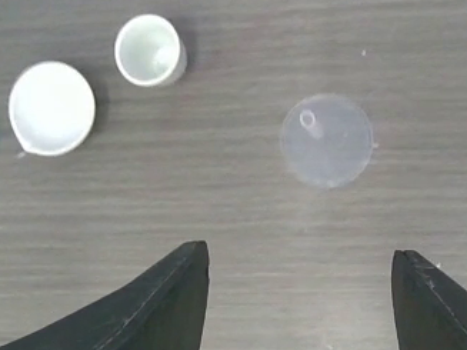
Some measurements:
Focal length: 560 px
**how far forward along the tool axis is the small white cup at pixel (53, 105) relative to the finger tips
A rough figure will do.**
About 222 millimetres.

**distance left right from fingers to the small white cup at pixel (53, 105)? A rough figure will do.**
Left 179 millimetres.

